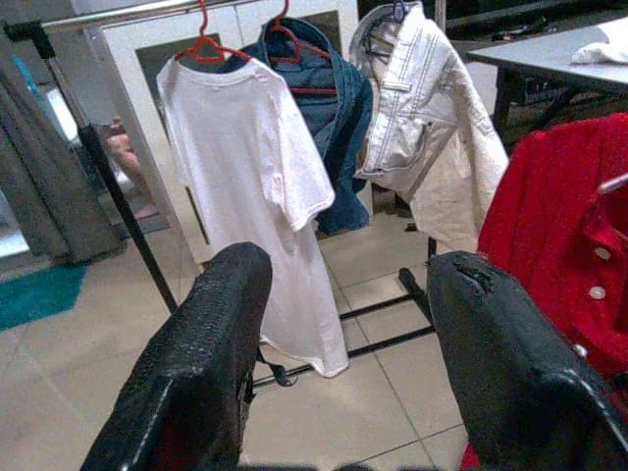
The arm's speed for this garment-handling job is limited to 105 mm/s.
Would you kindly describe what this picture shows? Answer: Two black gripper fingers reach toward several garments hanging on a rack in a room with a tiled floor.
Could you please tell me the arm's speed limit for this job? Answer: 105 mm/s
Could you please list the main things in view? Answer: Clothes, hangers, a rack, a table, a curtain and gripper fingers
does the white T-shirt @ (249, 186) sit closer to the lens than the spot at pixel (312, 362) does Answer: Yep
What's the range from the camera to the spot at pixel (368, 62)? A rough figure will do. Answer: 33 inches
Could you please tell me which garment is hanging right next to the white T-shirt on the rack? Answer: A blue denim garment is hanging right next to the white T-shirt.
